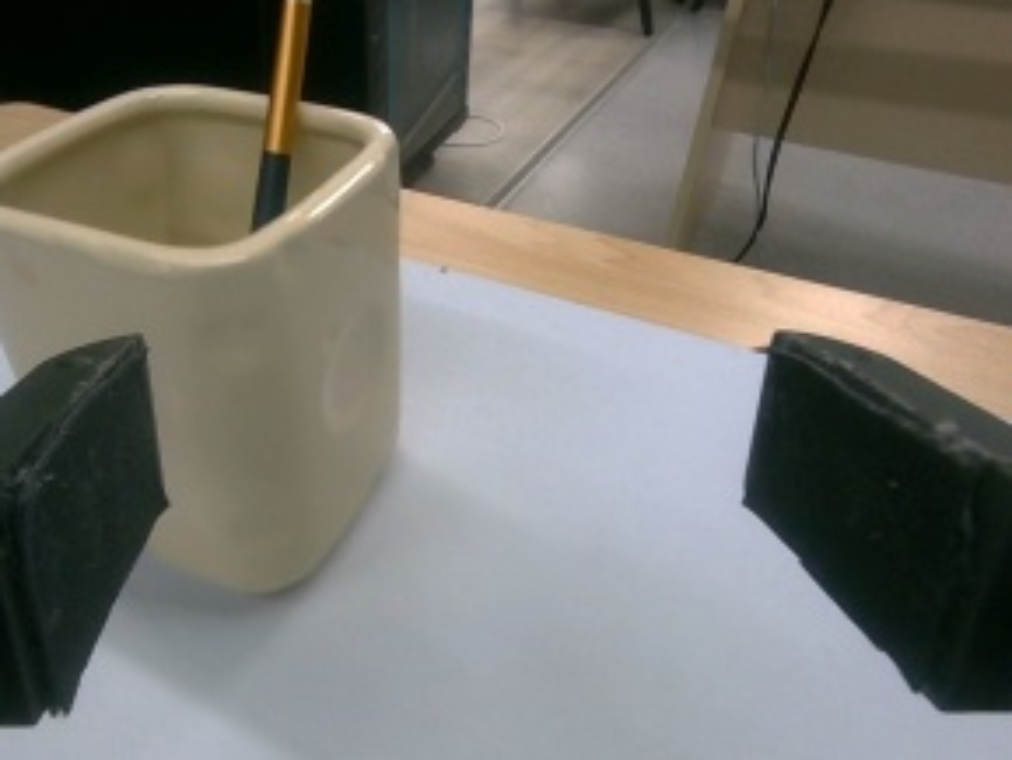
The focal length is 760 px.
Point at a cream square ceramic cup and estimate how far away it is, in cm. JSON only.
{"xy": [306, 302], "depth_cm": 15.8}
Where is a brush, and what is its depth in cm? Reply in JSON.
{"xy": [292, 71], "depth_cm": 19.1}
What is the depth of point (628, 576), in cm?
21.6
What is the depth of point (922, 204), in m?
1.897
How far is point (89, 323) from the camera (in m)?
0.156
